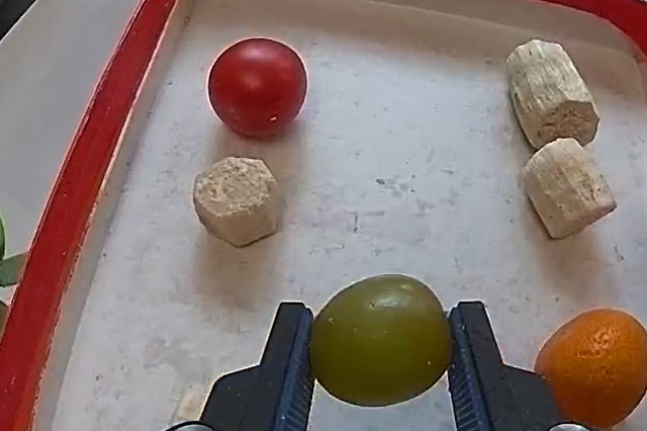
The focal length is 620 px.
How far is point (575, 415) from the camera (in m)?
0.150
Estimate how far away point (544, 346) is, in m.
0.164
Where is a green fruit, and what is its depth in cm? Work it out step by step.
Position in the image: (380, 339)
Edges: (380, 275), (380, 407)
Span in pixels = 407 − 275 = 132 px
Actual span ≈ 2.5 cm
Depth = focal length × actual span ÷ span in pixels = 620 × 2.5 ÷ 132 = 11.7 cm
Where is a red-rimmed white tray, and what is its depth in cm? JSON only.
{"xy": [87, 145], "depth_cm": 16.9}
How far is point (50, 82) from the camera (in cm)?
19.7
